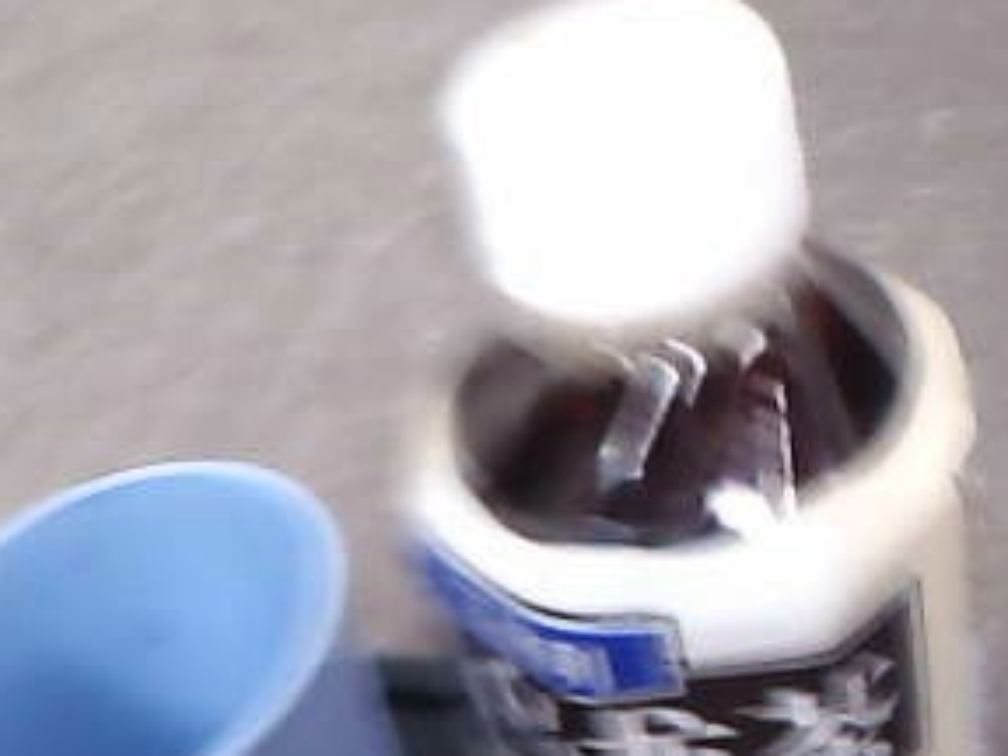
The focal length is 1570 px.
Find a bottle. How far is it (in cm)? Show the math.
Location: (687, 498)
Edge pixels: (468, 658), (968, 629)
Span in the image = sqrt((968 - 468)**2 + (658 - 629)**2) = 501 px
True span ~ 5.1 cm
Depth = focal length * true span / span in the image = 1570 * 5.1 / 501 = 16.0 cm
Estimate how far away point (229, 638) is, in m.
0.304
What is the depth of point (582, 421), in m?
0.155
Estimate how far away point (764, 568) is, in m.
0.145
